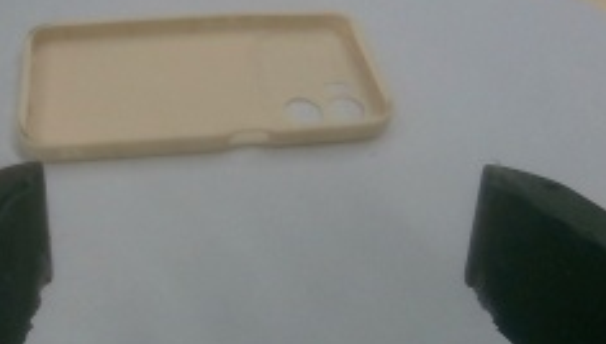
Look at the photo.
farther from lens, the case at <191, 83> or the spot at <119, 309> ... the case at <191, 83>
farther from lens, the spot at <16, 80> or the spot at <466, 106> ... the spot at <466, 106>
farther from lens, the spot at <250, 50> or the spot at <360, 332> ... the spot at <250, 50>
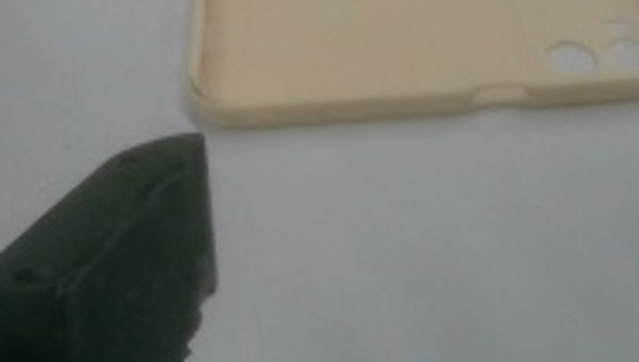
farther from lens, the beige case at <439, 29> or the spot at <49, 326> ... the beige case at <439, 29>
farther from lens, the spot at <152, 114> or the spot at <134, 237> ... the spot at <152, 114>
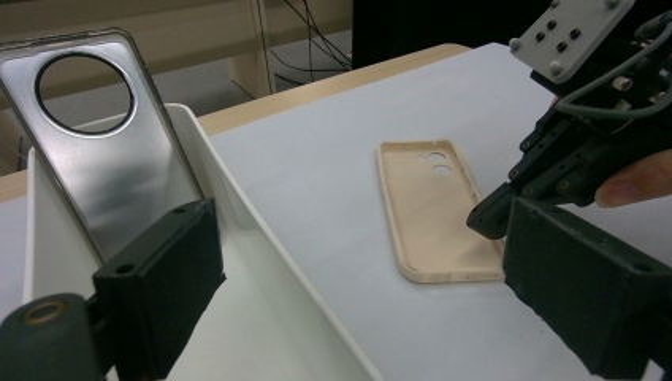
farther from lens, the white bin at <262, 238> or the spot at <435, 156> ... the spot at <435, 156>
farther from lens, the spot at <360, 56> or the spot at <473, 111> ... the spot at <360, 56>
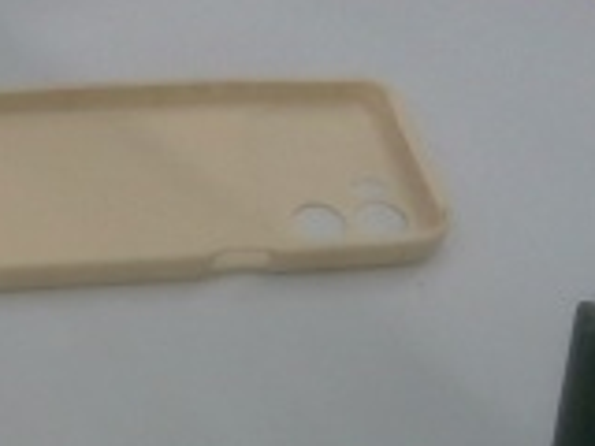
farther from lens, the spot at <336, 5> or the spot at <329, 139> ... the spot at <336, 5>
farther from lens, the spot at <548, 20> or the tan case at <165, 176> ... the spot at <548, 20>
